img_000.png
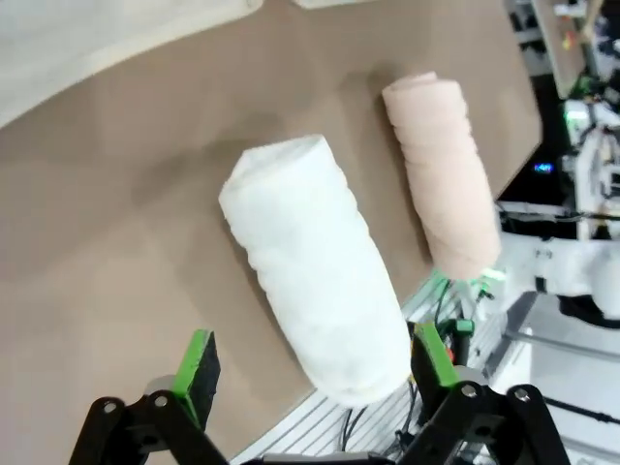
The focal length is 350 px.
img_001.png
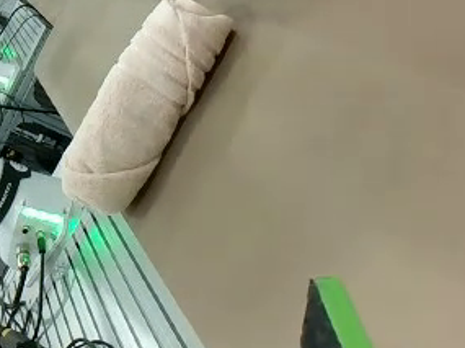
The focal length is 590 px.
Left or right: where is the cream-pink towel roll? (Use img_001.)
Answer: left
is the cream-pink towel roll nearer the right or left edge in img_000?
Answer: right
